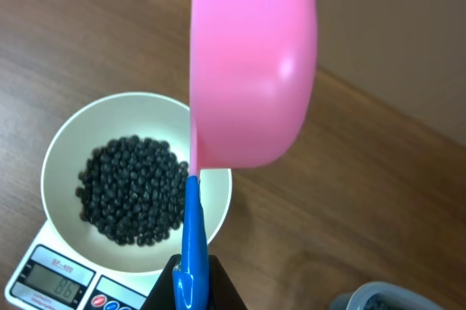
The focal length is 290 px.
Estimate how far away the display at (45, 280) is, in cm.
29.6
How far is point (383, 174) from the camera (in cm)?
43.7
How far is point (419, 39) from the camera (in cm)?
37.1
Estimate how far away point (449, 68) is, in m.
0.387
